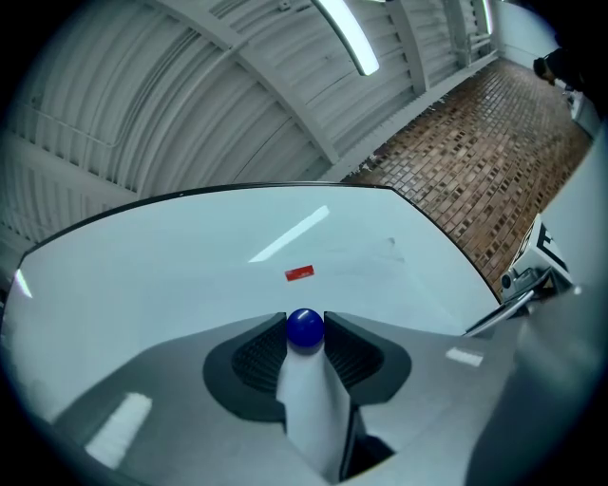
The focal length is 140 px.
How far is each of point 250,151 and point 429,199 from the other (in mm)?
1523

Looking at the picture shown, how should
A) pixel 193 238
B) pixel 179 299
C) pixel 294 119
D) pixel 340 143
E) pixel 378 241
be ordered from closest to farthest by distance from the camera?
pixel 179 299, pixel 193 238, pixel 378 241, pixel 294 119, pixel 340 143

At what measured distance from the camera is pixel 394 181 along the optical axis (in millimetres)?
916

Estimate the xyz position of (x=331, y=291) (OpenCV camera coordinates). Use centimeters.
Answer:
(2.7, 4.8, 13.3)

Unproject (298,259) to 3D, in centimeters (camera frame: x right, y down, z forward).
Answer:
(-0.5, 1.8, 15.1)

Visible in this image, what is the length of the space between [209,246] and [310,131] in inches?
58.68

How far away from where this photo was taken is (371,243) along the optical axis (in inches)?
7.54

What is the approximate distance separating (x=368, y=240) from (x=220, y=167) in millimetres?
1512

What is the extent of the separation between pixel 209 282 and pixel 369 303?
0.506ft

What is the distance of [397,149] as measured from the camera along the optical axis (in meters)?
0.940

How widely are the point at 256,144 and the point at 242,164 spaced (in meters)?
0.239

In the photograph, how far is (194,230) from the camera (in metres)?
0.147

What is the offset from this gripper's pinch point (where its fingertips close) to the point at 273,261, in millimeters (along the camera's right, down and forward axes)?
(-38, -34, 33)

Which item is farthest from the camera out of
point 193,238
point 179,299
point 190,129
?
point 190,129

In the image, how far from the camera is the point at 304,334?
99 mm

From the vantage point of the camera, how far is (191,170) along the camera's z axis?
1068 millimetres

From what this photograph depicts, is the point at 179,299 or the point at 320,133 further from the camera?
the point at 320,133

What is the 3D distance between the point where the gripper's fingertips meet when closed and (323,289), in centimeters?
2.7

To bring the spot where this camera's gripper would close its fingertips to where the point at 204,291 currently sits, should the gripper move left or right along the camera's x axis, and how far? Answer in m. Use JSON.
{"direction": "left", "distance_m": 0.095}

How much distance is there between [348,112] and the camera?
1158 mm

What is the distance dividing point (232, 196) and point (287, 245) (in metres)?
0.121

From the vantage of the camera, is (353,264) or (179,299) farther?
(353,264)

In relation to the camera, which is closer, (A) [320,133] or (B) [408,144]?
(B) [408,144]

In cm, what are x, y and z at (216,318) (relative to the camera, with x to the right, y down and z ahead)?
(-7.0, 6.1, 9.7)

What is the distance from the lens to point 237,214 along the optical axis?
0.176 metres

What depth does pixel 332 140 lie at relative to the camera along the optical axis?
1339 mm
